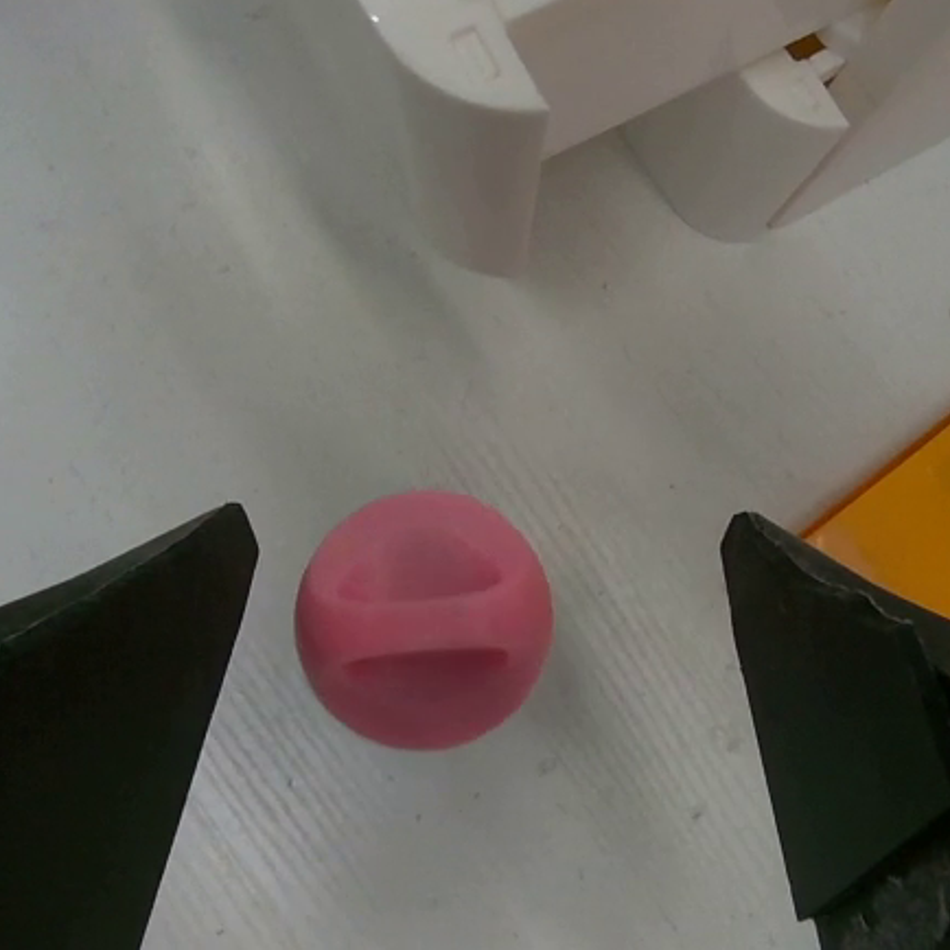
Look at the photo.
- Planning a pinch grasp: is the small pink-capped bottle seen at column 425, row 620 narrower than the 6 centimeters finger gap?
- Yes
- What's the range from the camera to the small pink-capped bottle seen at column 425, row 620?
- ~12.6 centimeters
